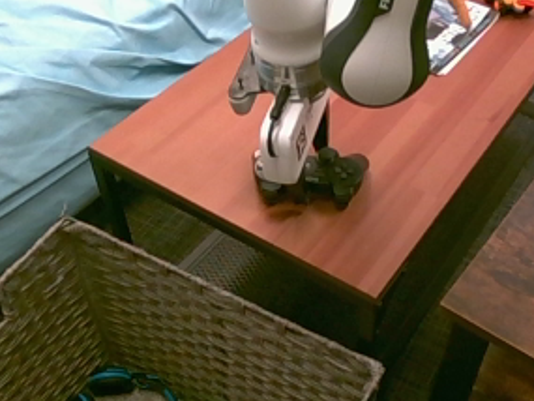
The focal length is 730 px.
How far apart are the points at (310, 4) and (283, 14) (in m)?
0.026
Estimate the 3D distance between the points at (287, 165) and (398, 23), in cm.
22.3
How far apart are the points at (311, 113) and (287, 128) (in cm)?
7.1
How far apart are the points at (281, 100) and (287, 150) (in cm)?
5.2
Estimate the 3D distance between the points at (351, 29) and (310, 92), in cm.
15.6
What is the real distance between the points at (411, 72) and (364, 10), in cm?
7.0
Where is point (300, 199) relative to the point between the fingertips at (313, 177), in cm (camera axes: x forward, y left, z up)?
-4.1, 1.2, -2.9
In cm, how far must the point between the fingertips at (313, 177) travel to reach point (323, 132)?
5.9
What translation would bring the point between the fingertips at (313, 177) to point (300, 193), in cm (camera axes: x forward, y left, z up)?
-5.5, 1.1, -2.2
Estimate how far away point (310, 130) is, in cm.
82.2
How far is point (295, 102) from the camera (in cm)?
77.9
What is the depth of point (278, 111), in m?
0.749
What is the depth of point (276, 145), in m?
0.758
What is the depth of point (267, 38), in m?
0.720
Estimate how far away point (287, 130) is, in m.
0.755
